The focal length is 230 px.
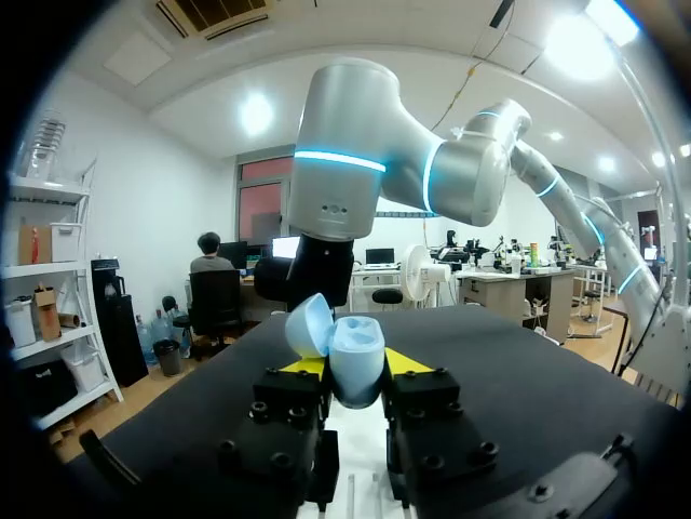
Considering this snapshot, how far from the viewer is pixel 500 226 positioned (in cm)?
243.6

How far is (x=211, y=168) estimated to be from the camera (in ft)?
8.353

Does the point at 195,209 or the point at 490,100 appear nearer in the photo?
the point at 490,100

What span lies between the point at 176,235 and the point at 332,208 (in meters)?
2.684

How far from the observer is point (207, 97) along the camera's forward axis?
56.16 inches

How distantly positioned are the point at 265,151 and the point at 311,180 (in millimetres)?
3208

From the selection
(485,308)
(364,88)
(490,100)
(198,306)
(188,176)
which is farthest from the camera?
(188,176)

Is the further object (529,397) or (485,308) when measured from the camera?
(485,308)

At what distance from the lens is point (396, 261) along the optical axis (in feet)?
8.719

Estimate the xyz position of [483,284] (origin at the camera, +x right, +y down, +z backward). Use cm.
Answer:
(88.9, 14.3, -140.7)

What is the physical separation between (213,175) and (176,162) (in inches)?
29.25

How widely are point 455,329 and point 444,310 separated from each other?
7.15 inches

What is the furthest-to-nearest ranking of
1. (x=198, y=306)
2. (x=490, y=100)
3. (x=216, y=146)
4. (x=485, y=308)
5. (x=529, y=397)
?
1. (x=216, y=146)
2. (x=490, y=100)
3. (x=198, y=306)
4. (x=485, y=308)
5. (x=529, y=397)

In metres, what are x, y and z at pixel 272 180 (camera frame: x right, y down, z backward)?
(-1.134, -1.150, -2.812)

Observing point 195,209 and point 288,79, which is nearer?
point 288,79

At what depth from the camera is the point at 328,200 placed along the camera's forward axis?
205mm

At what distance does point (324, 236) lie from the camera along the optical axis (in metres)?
0.219

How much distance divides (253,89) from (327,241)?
229.8cm

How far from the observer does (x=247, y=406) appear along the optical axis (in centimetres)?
22.2

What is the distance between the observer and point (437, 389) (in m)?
0.072

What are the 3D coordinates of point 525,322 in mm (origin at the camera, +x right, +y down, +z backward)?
(1308, 450, -1355)

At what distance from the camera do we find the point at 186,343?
62.93 inches

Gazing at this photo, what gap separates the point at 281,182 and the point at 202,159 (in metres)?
1.234
